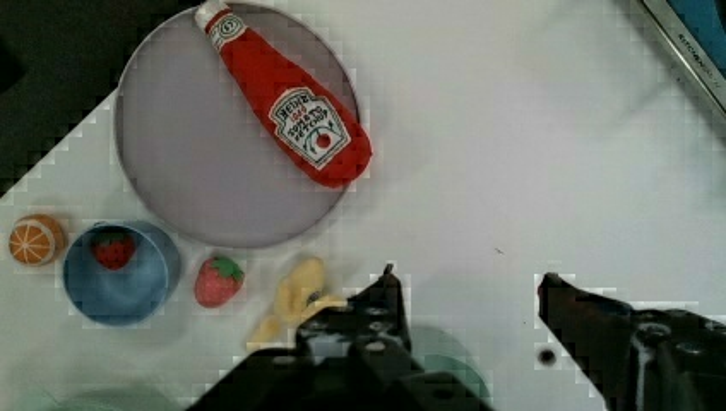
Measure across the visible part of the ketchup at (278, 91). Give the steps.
Physical size ≈ 6.2 cm
Opposite edges: (256, 114), (302, 68)
Size in pixels = √((302 - 256)² + (114 - 68)²) = 65 px
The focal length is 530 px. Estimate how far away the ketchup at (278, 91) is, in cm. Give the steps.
Distance = focal length × physical size / size in pixels = 530 × 6.2 / 65 = 50.6 cm
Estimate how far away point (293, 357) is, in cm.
10.6
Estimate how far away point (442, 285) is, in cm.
55.0
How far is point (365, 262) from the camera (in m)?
0.549
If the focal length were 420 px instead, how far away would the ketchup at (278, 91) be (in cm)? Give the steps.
Distance = focal length × physical size / size in pixels = 420 × 6.2 / 65 = 40.1 cm
